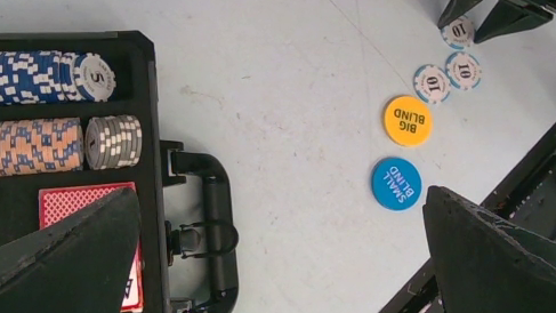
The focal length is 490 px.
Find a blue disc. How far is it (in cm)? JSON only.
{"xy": [395, 182], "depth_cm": 46.7}
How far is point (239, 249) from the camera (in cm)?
42.9
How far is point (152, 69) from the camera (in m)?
0.388
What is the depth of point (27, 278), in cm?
8.5
